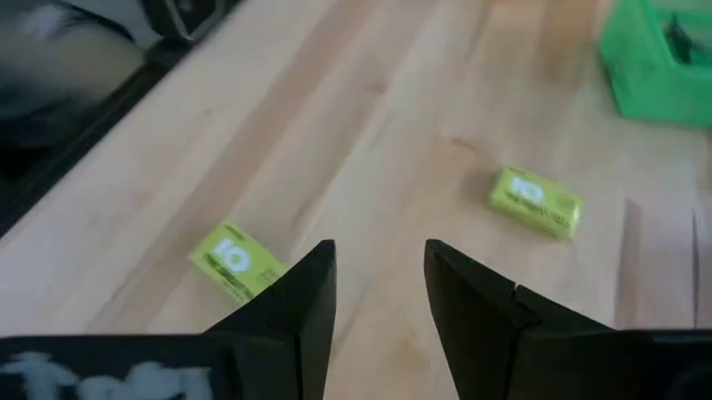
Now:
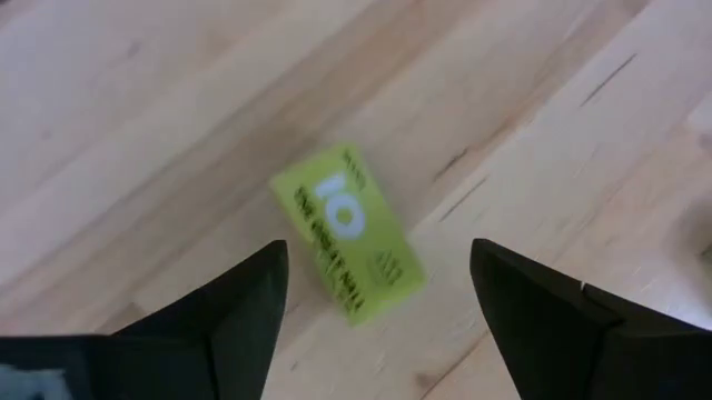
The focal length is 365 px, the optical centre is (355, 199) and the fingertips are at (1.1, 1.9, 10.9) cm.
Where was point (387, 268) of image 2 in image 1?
[270, 278]
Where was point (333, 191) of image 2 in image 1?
[225, 248]
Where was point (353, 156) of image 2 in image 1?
[231, 225]
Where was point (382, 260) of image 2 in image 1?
[265, 275]
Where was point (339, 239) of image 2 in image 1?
[236, 273]
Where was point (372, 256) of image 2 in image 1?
[258, 275]
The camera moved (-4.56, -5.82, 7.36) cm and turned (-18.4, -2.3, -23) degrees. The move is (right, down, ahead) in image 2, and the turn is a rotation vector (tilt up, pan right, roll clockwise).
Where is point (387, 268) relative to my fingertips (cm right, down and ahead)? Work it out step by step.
Match in image 1: (270, 278)
Lens distortion: small
Corrected for the turn = (270, 278) rotated by (18.4, 2.3, 23) degrees = (285, 126)
Parallax in y = 126 - 268 = -142 px
Pixels from centre = 126 - 199 = -73 px
Depth = (focal length × move down - pixels from centre × move ahead) / parallax = (365 × (-5.82) - (-73) × 7.36) / (-142) = (-2124.3 - (-537.28)) / (-142) = -1587.02 / (-142) = 11.2 cm
Right of the camera = (x - centre x) × depth / focal length = (387 - 355) × 11.2 / 365 = 1.0 cm
Down from the camera = (y - centre y) × depth / focal length = (268 - 199) × 11.2 / 365 = 2.1 cm
Offset = (right, down, depth) - fingertips = (1.0, 2.1, 11.2) - (1.1, 1.9, 10.9) = (-0.1, 0.2, 0.3) cm
Is that point where the fingertips would close? yes
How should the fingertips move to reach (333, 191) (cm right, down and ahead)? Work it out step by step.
Match in image 1: (225, 248)
Lens distortion: small
Corrected for the turn = (225, 248) rotated by (18.4, 2.3, 23) degrees = (252, 80)
Parallax in y = 80 - 191 = -111 px
Pixels from centre = 80 - 199 = -119 px
Depth = (focal length × move down - pixels from centre × move ahead) / parallax = (365 × (-5.82) - (-119) × 7.36) / (-111) = (-2124.3 - (-875.84)) / (-111) = -1248.46 / (-111) = 11.2 cm
Right of the camera = (x - centre x) × depth / focal length = (333 - 355) × 11.2 / 365 = -0.7 cm
Down from the camera = (y - centre y) × depth / focal length = (191 - 199) × 11.2 / 365 = -0.2 cm
Offset = (right, down, depth) - fingertips = (-0.7, -0.2, 11.2) - (1.1, 1.9, 10.9) = (-1.8, -2.1, 0.3) cm
Is that point where the fingertips would close? no
